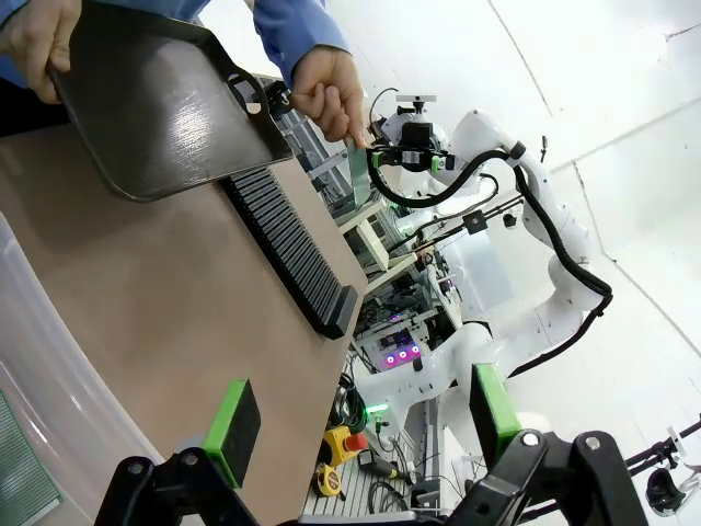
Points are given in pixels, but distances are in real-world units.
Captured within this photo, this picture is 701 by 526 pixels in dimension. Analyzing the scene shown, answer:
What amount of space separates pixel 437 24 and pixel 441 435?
3.852 m

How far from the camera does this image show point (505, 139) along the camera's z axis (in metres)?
0.748

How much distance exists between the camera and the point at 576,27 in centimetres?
320.9

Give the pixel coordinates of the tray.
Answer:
(165, 99)

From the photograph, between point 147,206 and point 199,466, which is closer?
point 199,466

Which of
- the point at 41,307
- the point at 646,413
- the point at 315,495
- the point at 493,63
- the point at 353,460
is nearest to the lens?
the point at 41,307

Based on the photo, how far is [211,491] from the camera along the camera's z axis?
8.9 centimetres

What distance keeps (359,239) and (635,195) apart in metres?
3.825

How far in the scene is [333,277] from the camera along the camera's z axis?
2.896 ft

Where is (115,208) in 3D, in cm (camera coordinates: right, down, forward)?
(-28.5, -7.3, 42.2)

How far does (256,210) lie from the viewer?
70.4 centimetres

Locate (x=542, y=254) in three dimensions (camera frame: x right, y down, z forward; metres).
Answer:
(2.274, -0.168, 4.317)

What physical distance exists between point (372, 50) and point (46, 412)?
426.0cm

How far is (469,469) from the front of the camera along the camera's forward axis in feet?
4.411

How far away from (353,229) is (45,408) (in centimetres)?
214.6

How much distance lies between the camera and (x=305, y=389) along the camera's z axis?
63.2cm

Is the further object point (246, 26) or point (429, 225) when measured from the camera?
point (429, 225)

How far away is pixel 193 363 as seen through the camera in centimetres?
44.2
